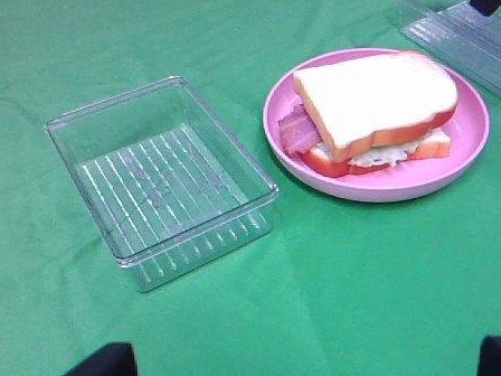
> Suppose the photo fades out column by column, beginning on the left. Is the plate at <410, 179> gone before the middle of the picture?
No.
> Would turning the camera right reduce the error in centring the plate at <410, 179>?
Yes.
